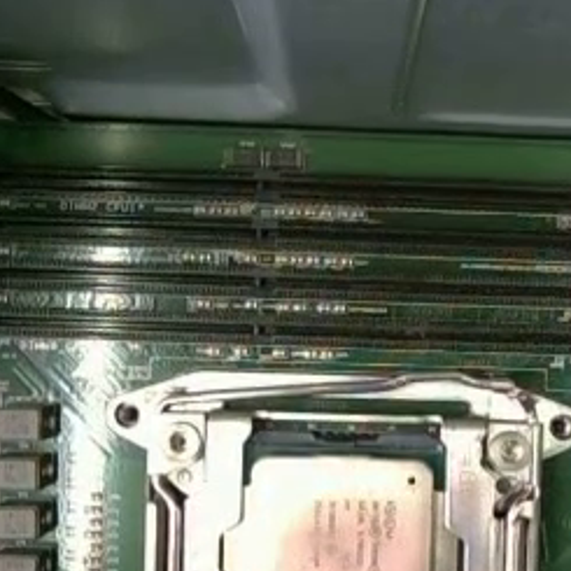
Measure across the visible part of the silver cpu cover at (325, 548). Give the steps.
True size ~ 8.3 cm
Opposite edges: (145, 548), (537, 548)
Apparent size = 537 - 145 = 392 px
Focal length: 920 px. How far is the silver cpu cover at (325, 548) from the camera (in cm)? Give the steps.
Depth = focal length * true size / apparent size = 920 * 8.3 / 392 = 19.5 cm
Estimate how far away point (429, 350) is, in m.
0.20
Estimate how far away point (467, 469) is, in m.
0.19
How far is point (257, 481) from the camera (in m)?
0.19
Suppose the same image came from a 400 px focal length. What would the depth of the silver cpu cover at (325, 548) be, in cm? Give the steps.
Depth = focal length * true size / apparent size = 400 * 8.3 / 392 = 8.5 cm
